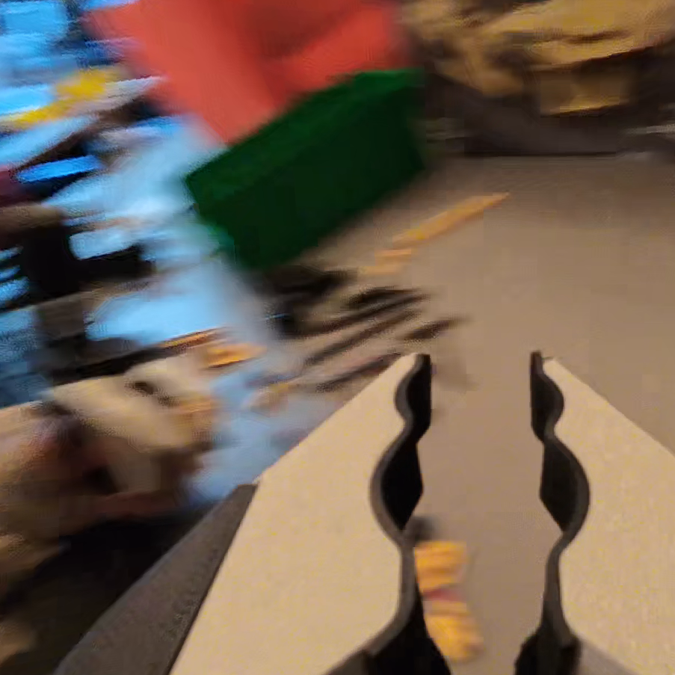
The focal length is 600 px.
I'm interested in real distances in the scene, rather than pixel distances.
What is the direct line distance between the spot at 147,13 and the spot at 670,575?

1063 millimetres.

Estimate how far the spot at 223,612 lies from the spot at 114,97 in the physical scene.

3309 millimetres.

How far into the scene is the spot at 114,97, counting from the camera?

3106 millimetres.

